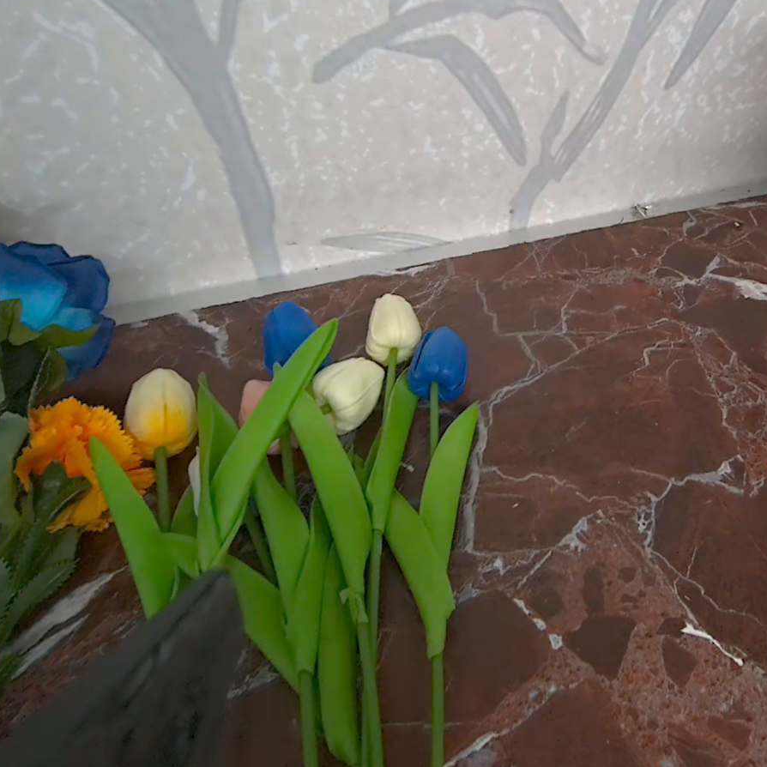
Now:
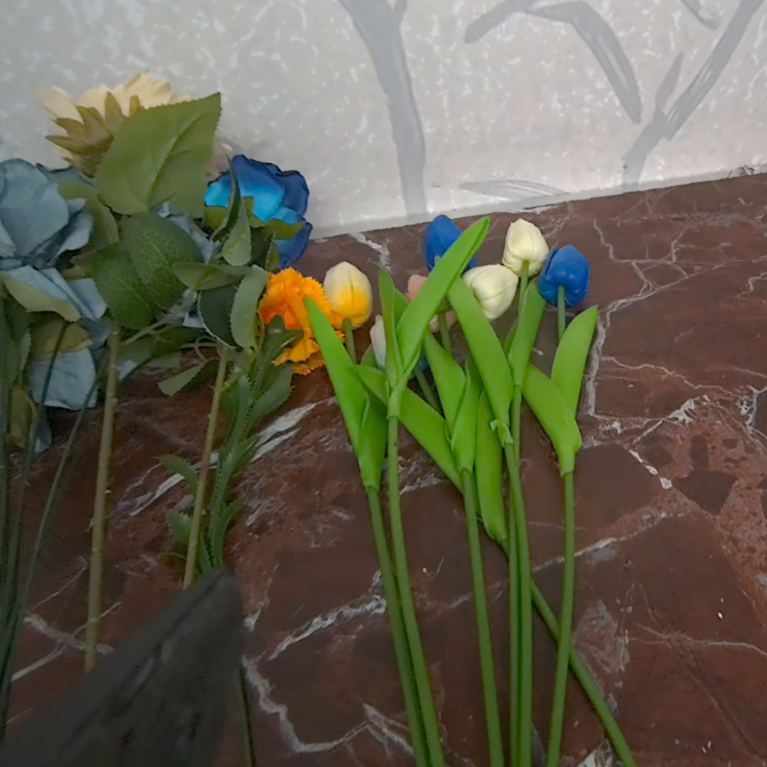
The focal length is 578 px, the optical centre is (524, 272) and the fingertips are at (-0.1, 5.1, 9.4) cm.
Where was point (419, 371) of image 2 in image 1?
[250, 524]
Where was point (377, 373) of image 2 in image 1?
[189, 542]
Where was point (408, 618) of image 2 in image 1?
out of view
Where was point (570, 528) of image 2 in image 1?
[438, 727]
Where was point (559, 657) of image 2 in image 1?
out of view
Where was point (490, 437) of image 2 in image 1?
[338, 613]
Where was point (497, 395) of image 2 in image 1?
[349, 550]
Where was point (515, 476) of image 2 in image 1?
[369, 664]
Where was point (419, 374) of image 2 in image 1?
[249, 528]
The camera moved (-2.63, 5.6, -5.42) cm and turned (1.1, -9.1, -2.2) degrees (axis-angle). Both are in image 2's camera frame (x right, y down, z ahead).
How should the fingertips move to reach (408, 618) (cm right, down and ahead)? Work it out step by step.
Match in image 1: out of view, so can't triangulate
Depth ~ 24.5 cm
Right of the camera ~ -4.9 cm
Down from the camera ~ 13.7 cm
Offset = (right, down, depth) - fingertips = (-4.9, 13.7, 24.5) - (-0.1, 5.1, 9.4) = (-4.8, 8.6, 15.1) cm
Between the fingers? no
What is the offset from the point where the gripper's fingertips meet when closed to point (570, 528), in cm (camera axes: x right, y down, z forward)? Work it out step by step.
Match in image 1: (438, 727)
Lens distortion: small
With the camera's turn undone = (438, 727) rotated by (-1.1, 9.1, 2.2) degrees = (512, 737)
Parallax in y = 737 - 528 = 209 px
Pixels from centre = 737 - 272 = 465 px
Depth = (focal length * move down - pixels from centre * move ahead) / parallax = (578 * 5.6 - 465 * (-5.42)) / 209 = (3236.8 - (-2520.3)) / 209 = 5757.1 / 209 = 27.5 cm
Right of the camera ~ 2.2 cm
Down from the camera ~ 11.5 cm
Offset = (right, down, depth) - fingertips = (2.2, 11.5, 27.5) - (-0.1, 5.1, 9.4) = (2.3, 6.4, 18.1) cm
Between the fingers? no
